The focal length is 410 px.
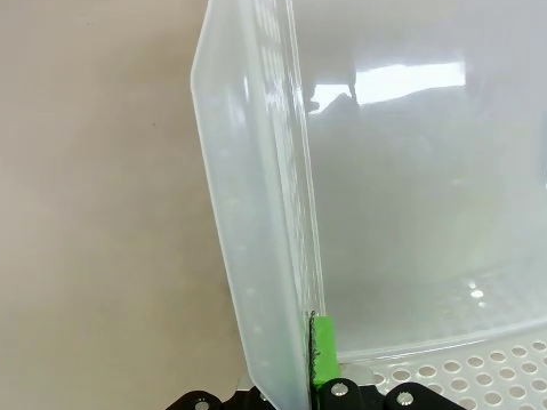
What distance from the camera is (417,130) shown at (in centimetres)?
14.8

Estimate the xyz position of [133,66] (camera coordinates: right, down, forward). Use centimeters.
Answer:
(-5.5, -5.4, 15.0)

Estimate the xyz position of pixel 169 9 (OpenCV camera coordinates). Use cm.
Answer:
(-4.0, -7.4, 14.2)

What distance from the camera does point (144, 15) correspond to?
0.14 meters

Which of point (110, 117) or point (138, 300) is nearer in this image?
point (110, 117)

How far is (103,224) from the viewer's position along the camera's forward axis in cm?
17.2

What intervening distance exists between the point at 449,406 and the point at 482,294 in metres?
0.10

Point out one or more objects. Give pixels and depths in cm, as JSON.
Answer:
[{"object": "basket floor", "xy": [465, 155], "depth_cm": 15.0}]

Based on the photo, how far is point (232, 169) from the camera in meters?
0.08

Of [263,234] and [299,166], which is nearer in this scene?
[263,234]

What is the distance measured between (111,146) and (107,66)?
0.03 m

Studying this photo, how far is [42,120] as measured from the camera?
0.521ft

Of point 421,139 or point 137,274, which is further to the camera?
point 137,274

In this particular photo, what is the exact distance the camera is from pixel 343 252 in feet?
0.54

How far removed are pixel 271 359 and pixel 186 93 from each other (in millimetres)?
105

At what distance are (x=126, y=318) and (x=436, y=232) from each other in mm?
147

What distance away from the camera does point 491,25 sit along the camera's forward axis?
133mm

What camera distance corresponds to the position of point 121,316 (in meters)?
0.19
